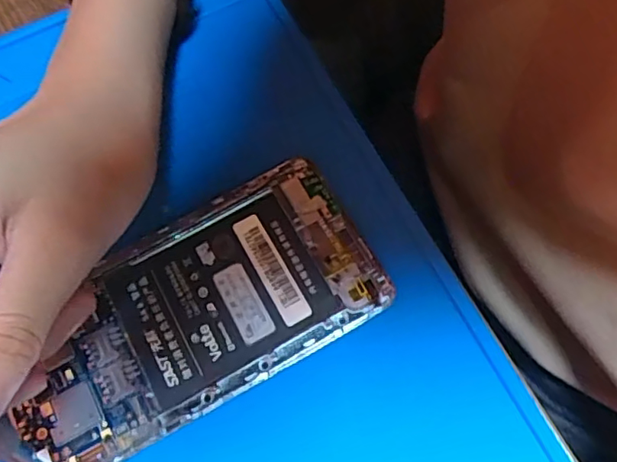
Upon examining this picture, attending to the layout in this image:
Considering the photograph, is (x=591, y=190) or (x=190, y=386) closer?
(x=190, y=386)

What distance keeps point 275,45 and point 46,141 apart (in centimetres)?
12.5

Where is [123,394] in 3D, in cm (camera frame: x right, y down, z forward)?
(-6.5, 5.7, 19.8)

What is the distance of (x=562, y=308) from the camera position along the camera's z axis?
1.134 feet

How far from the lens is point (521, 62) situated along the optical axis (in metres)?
0.29

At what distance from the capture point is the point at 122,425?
0.20 metres

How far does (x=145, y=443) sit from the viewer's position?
0.19 m

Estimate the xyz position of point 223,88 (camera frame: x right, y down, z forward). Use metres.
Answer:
(-0.038, -0.064, 0.253)

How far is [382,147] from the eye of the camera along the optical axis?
47.7cm

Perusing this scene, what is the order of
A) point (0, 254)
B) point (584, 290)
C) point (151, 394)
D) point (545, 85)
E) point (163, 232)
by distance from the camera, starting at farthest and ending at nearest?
point (584, 290)
point (545, 85)
point (163, 232)
point (151, 394)
point (0, 254)

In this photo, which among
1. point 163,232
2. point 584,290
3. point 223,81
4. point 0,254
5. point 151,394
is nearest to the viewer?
point 0,254

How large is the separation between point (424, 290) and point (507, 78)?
0.504ft

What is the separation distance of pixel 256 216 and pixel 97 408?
0.09 m

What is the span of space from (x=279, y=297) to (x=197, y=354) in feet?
0.12

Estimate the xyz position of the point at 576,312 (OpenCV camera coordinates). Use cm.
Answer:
(15.7, 4.8, 33.7)

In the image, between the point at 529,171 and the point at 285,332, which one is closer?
the point at 285,332

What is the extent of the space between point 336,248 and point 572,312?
0.640ft

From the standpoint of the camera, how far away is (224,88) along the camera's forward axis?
0.25 meters

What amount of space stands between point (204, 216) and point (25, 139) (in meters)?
0.07

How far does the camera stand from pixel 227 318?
21.0 centimetres

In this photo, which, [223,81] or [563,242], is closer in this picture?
[223,81]

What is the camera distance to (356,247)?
218 millimetres

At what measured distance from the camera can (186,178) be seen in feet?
0.77
